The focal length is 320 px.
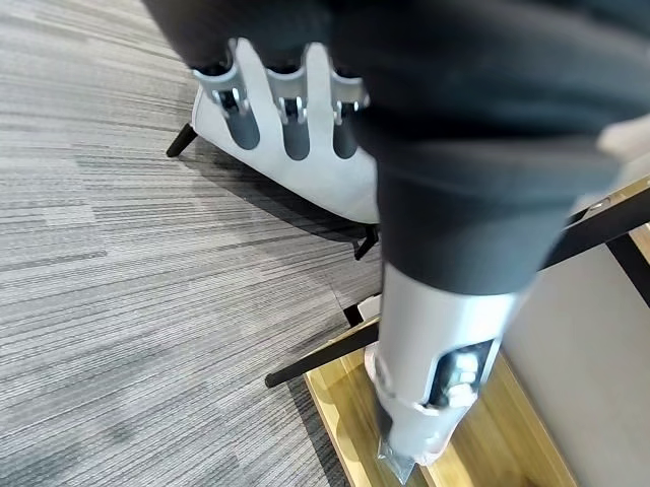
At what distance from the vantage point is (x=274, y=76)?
0.130 meters

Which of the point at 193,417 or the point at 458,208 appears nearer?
the point at 458,208

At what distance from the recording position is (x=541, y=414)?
0.554m

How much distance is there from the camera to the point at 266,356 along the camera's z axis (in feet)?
2.225

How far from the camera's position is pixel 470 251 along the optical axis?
0.220 feet

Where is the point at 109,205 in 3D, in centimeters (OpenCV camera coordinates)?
(-42.4, -10.7, 60.8)

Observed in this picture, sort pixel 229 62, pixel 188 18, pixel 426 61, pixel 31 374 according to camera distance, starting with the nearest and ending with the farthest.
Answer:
pixel 426 61 < pixel 188 18 < pixel 229 62 < pixel 31 374

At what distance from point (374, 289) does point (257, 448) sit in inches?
20.81

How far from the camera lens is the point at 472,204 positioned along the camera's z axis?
0.199ft

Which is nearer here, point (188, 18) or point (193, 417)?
point (188, 18)

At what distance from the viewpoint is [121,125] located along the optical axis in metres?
0.693

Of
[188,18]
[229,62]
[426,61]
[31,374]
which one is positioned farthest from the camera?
[31,374]

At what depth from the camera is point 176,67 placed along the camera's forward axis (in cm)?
83.1

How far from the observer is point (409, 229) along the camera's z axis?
7.0cm

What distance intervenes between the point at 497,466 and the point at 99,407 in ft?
2.165

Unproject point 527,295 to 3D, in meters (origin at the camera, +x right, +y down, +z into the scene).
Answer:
(0.336, 0.059, 0.548)

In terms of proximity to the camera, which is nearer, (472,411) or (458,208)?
(458,208)

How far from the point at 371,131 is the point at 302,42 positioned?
2.6cm

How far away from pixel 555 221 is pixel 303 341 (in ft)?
2.351

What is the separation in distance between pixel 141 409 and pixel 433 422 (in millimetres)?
563

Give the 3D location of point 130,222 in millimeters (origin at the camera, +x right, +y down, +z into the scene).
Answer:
(-390, -76, 618)

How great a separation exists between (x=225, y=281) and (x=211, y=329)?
0.357 ft

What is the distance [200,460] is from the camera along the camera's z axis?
0.536 m
